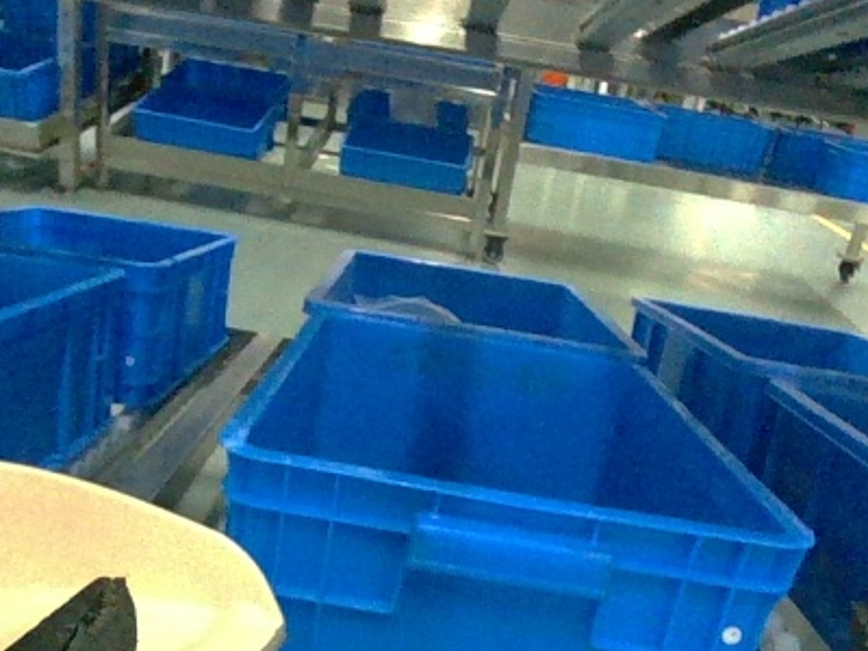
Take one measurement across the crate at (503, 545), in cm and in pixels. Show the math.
True span ~ 29.0 cm
Edges: (229, 499), (783, 592)
Span in the image = sqrt((783 - 229)**2 + (592 - 499)**2) = 562 px
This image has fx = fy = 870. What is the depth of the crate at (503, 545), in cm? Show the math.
Distance from the camera = focal length * true span / span in the image = 870 * 29.0 / 562 = 44.9 cm
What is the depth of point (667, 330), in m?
1.09
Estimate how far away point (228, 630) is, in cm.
31.6
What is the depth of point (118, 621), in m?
0.10
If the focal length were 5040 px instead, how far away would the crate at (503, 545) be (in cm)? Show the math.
Distance from the camera = focal length * true span / span in the image = 5040 * 29.0 / 562 = 260.1 cm
